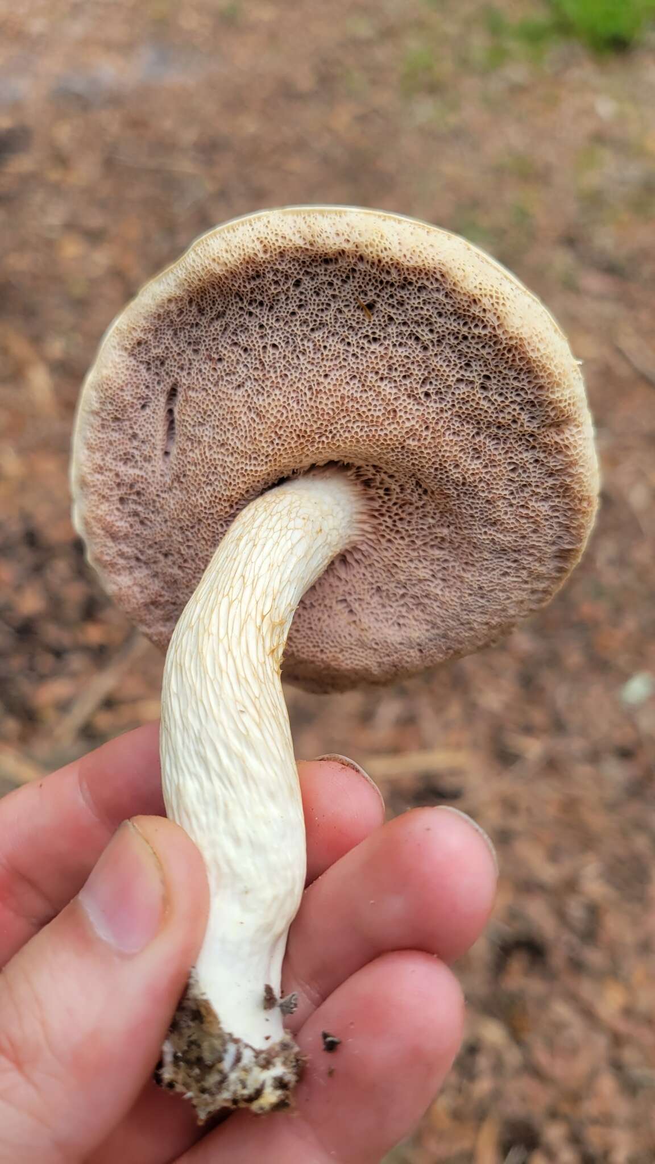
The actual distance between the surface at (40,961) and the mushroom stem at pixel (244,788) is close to 3.5 centimetres.
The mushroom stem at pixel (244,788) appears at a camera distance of 13.9 centimetres.
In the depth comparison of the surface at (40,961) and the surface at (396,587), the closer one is the surface at (40,961).
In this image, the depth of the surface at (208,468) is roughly 15.2 centimetres.
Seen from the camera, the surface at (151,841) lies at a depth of 12.9 centimetres.
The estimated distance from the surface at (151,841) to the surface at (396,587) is 6.4 centimetres.
